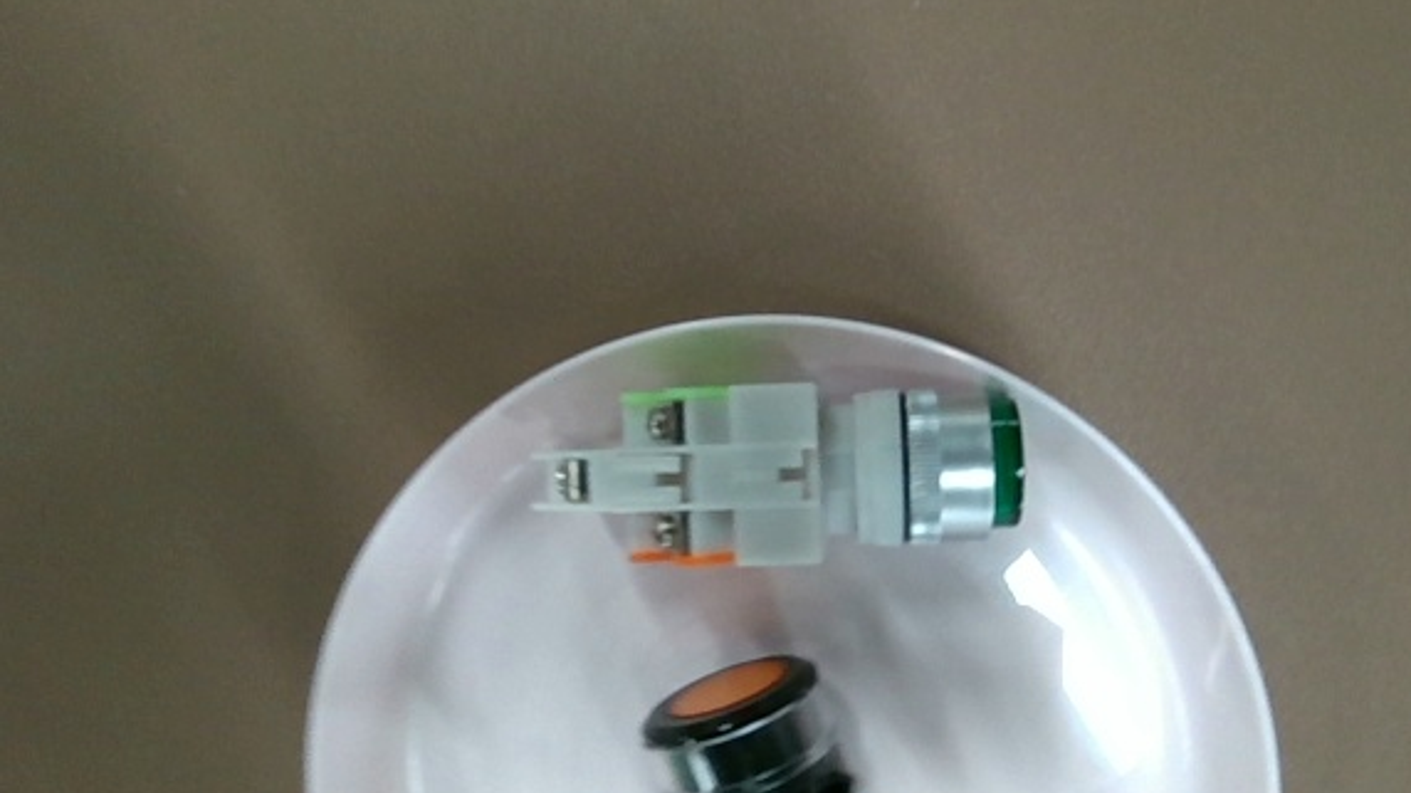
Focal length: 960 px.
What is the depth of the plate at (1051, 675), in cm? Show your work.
True size ≈ 18.1 cm
Edge pixels: (312, 706), (1266, 706)
Apparent size = 1266 - 312 = 954 px
Depth = focal length * true size / apparent size = 960 * 18.1 / 954 = 18.2 cm
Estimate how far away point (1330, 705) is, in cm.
18.5
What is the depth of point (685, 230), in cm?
19.0
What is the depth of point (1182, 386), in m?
0.18
